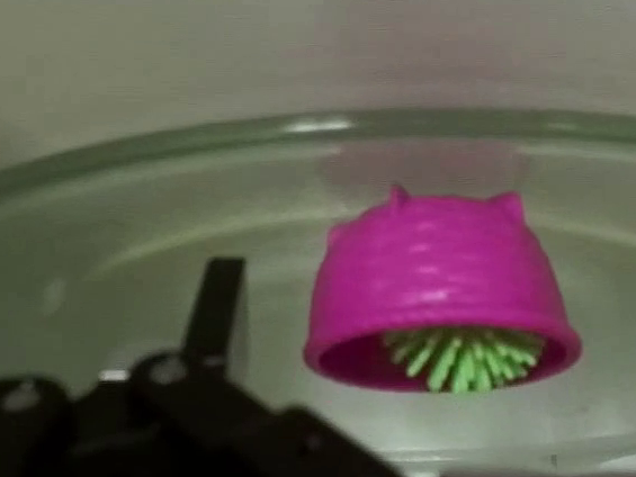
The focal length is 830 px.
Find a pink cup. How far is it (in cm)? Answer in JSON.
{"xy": [439, 267], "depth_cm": 17.2}
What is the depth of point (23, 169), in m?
0.189
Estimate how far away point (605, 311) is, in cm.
27.0
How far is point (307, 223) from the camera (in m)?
0.213
